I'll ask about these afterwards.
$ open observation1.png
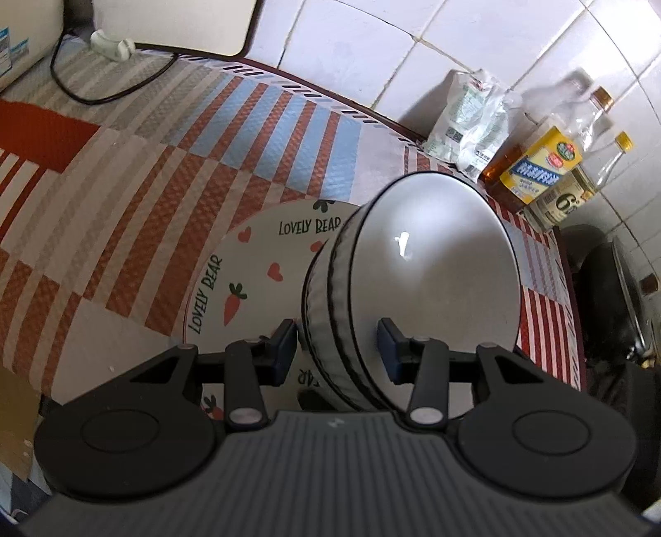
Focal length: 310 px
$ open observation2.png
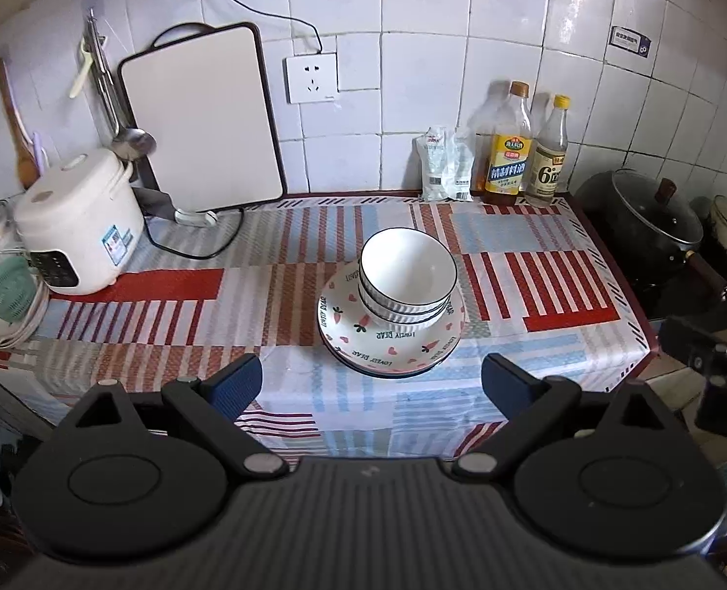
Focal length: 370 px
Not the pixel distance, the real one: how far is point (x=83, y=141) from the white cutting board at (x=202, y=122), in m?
roughly 0.31 metres
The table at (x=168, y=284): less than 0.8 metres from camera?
yes
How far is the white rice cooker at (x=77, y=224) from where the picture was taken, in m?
roughly 0.46 metres
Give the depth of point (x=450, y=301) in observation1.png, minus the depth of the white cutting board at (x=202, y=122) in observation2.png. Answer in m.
-0.39 metres
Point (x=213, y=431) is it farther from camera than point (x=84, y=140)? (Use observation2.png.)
no
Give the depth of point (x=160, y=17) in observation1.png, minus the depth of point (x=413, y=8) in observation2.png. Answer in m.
-0.19 metres
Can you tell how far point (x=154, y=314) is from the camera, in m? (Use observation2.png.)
roughly 0.54 metres
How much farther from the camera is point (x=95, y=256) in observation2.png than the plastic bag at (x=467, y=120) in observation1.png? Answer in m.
0.15 metres
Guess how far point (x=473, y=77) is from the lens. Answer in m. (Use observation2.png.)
roughly 0.55 metres
